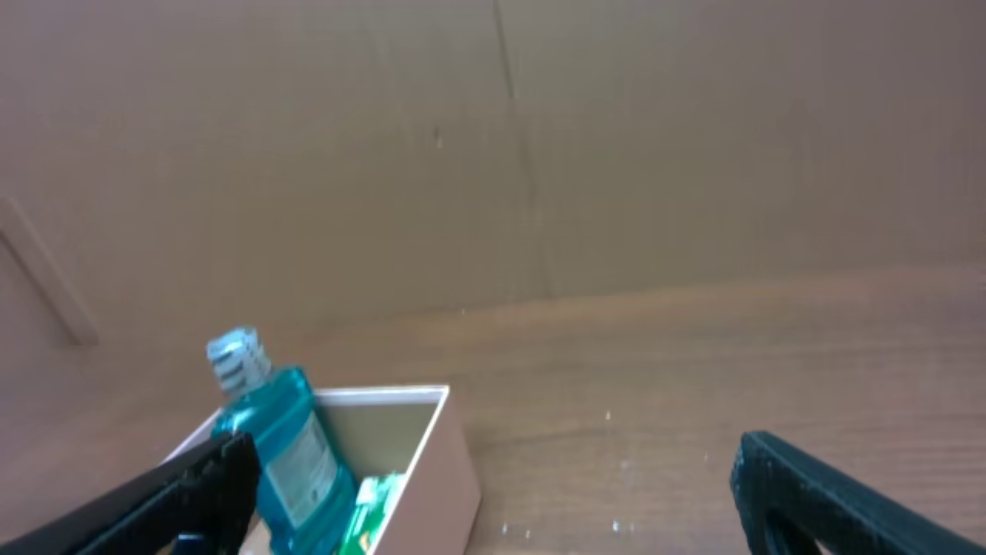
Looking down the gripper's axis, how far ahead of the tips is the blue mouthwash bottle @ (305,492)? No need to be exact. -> ~7 in
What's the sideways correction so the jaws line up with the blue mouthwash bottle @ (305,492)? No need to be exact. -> left 5 in
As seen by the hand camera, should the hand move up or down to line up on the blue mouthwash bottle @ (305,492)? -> down
